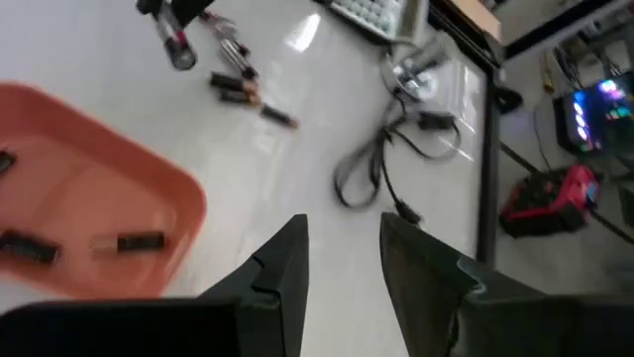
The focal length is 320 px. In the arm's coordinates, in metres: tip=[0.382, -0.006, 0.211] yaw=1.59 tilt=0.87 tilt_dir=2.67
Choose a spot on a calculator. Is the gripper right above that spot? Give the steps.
Calculator: pixel (390, 19)
Spot straight below the gripper: (210, 277)
Offset right in the image ≈ 0.198 m
Offset up in the image ≈ 0.356 m
Image right, in the arm's axes = (cos(yaw), sin(yaw)) = (cos(1.59), sin(1.59)) = (-0.019, 1.000)
Image up, in the arm's axes = (-sin(yaw), cos(yaw)) = (-1.000, -0.019)
Move = offset right × image right + offset up × image up = 0.198 × (-0.019, 1.000) + 0.356 × (-1.000, -0.019) = (-0.360, 0.191) m
Target = tip + move = (0.382, -0.006) + (-0.360, 0.191) = (0.022, 0.185) m
Length of the move = √((-0.360)² + 0.191²) = 0.408 m
Lined up (within 0.02 m)? 0.408 ≥ 0.02, so no
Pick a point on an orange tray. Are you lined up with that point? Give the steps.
Orange tray: pixel (89, 187)
Spot straight below the gripper: (210, 277)
Offset right in the image ≈ -0.099 m
Offset up in the image ≈ 0.060 m
Image right, in the arm's axes = (cos(yaw), sin(yaw)) = (cos(1.59), sin(1.59)) = (-0.019, 1.000)
Image up, in the arm's axes = (-sin(yaw), cos(yaw)) = (-1.000, -0.019)
Move = offset right × image right + offset up × image up = -0.099 × (-0.019, 1.000) + 0.060 × (-1.000, -0.019) = (-0.058, -0.100) m
Target = tip + move = (0.382, -0.006) + (-0.058, -0.100) = (0.324, -0.106) m
Length of the move = √((-0.058)² + (-0.100)²) = 0.116 m
Lined up (within 0.02 m)? 0.116 ≥ 0.02, so no
